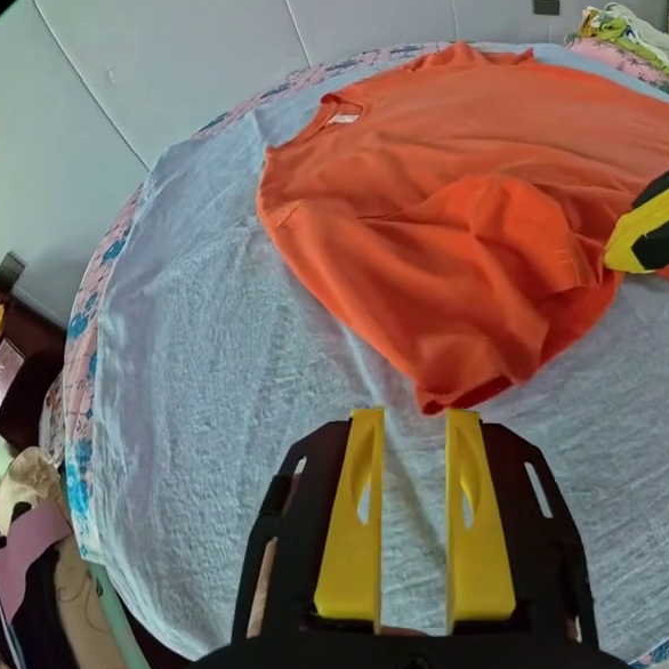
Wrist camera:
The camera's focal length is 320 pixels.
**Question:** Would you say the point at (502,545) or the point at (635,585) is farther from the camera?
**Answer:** the point at (635,585)

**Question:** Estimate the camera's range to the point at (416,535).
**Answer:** approximately 7.4 inches

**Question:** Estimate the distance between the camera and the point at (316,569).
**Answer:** approximately 2.3 inches

